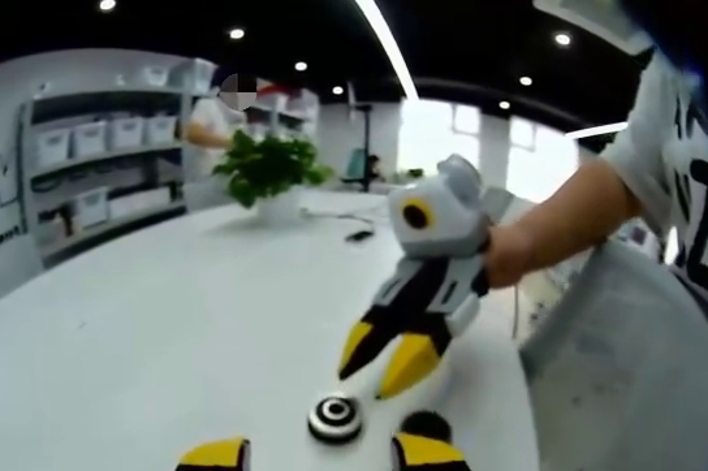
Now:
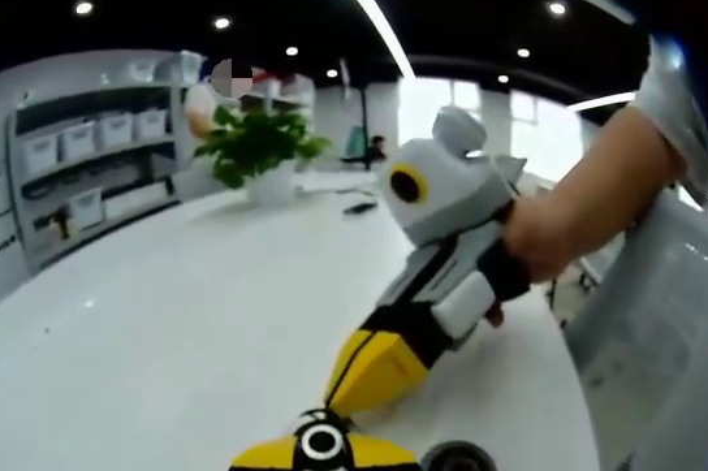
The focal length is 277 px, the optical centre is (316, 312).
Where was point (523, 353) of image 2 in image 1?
[480, 360]
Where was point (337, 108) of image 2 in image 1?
[341, 126]
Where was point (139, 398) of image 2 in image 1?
[193, 380]
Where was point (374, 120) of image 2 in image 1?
[375, 141]
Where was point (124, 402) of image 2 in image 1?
[179, 383]
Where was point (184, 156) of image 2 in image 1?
[190, 164]
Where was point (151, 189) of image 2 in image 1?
[156, 193]
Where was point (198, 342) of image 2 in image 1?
[236, 341]
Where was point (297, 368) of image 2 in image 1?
[315, 362]
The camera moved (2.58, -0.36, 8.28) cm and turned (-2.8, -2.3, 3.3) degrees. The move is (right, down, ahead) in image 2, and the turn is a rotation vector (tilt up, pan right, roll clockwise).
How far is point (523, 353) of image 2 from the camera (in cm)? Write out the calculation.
In image 1: (480, 360)
Lens distortion: too large to triangulate
Depth by eye ~ 17.9 cm
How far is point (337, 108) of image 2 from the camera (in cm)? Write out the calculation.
In image 1: (341, 126)
Lens distortion: too large to triangulate
Depth by eye ~ 389.7 cm
